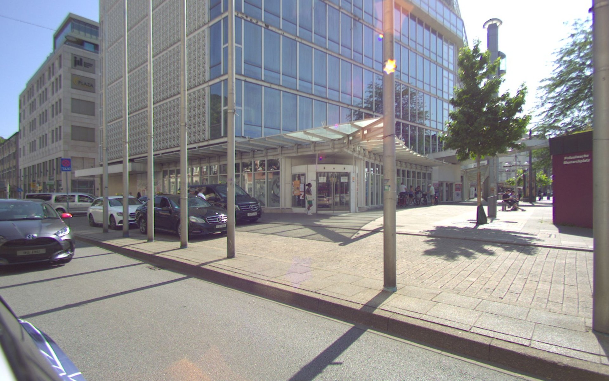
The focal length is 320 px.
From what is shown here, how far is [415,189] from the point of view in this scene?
28.1 meters

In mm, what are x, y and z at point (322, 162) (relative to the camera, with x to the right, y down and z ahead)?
(1404, -1627, 19935)

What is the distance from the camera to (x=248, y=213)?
540 inches

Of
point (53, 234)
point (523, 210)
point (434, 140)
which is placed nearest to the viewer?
point (53, 234)

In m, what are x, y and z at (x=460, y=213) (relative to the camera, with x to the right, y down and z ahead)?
(9.00, 1.31, 17.68)

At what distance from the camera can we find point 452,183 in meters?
37.5

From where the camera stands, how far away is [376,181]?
22.9 m

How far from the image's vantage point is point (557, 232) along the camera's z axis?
9680mm

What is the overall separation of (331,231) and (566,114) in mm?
41323

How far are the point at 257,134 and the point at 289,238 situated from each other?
14.1m

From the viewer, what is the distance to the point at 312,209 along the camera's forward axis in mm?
17989

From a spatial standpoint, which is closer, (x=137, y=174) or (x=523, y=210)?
(x=523, y=210)

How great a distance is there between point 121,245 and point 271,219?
7.99 metres

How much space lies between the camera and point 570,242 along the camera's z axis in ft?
25.8

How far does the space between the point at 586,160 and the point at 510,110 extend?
10.1 feet

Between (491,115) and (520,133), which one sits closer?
(520,133)

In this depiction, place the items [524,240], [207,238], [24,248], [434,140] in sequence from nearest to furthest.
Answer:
1. [24,248]
2. [524,240]
3. [207,238]
4. [434,140]

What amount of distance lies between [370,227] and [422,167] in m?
23.2

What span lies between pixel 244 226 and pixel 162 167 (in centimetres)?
1948

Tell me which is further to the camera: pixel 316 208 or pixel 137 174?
pixel 137 174

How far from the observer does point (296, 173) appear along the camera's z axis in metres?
18.7

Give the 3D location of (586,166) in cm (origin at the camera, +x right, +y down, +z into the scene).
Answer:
(1002, -78, 1108)

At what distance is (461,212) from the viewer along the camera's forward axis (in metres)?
18.3
